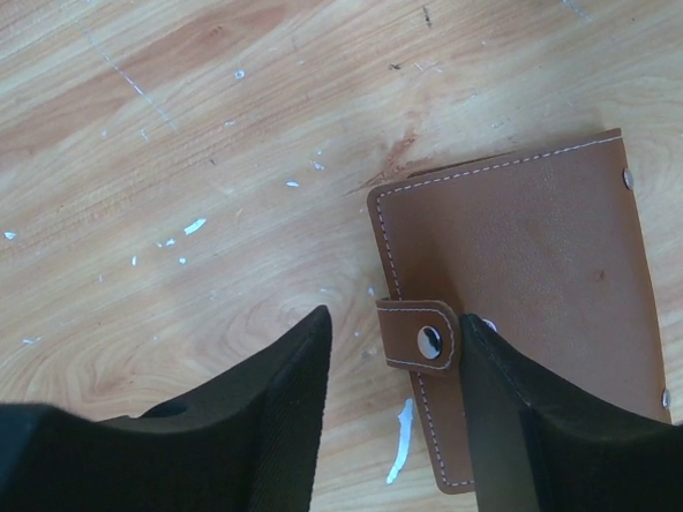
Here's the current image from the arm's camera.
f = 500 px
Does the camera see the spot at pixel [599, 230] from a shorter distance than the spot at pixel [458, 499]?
yes

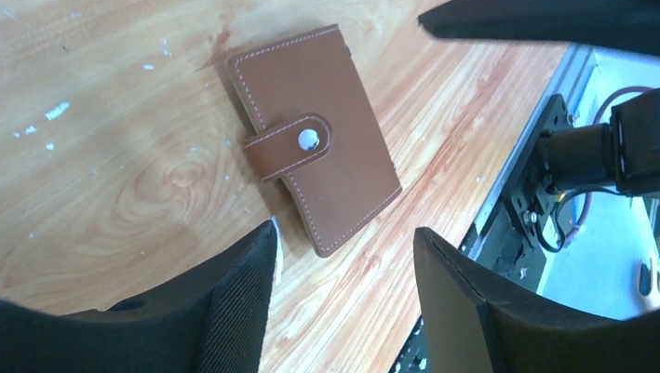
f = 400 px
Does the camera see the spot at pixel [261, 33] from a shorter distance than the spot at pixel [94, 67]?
no

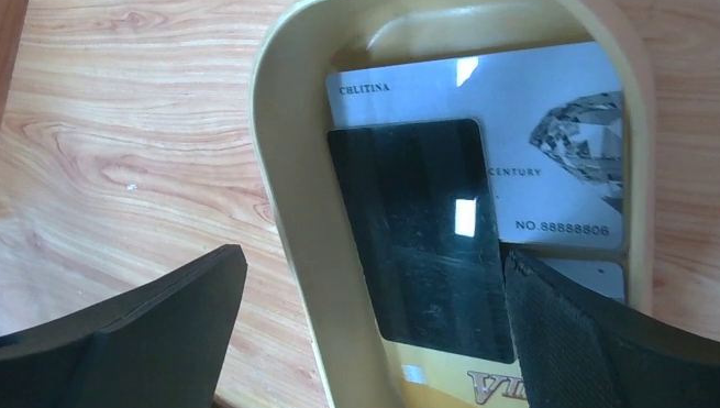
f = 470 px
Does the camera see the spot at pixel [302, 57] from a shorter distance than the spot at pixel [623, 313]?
no

